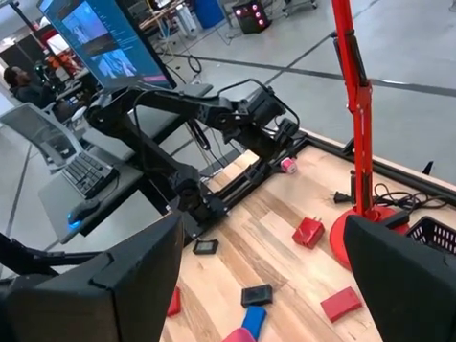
**Question:** Along the viewing direction, how far away is the blue block at (256, 311)? Measure in millimeters. Answer in JSON.
**Answer:** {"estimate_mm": 589}

**Question:** Along the viewing direction, how far away is the monitor at (94, 23)? Measure in millimeters. Answer in JSON.
**Answer:** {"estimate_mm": 1015}

**Question:** Along the viewing direction, how far away is the red plug block at (308, 231)? Measure in millimeters. Answer in JSON.
**Answer:** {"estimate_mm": 659}

**Question:** Along the viewing direction, how far away is the black slotted basket? Measure in millimeters. Answer in JSON.
**Answer:** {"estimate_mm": 534}

**Question:** To grasp the red plug block at (308, 231), what opening width is needed? Measure in millimeters. Answer in JSON.
**Answer:** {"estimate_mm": 49}

